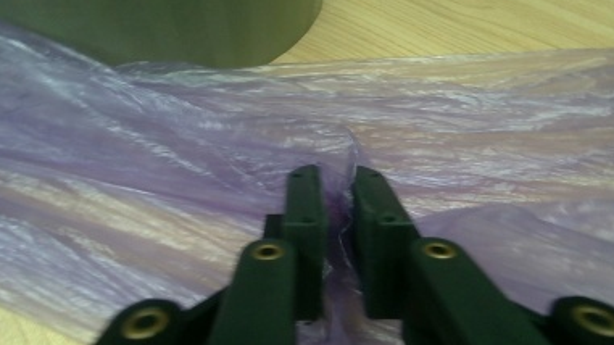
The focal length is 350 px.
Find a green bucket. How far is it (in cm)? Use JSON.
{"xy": [147, 15], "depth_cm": 11.6}
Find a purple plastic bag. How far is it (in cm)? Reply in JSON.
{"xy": [203, 160], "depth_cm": 10.9}
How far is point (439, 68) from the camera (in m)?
0.15
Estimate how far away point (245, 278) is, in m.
0.06
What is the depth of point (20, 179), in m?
0.10
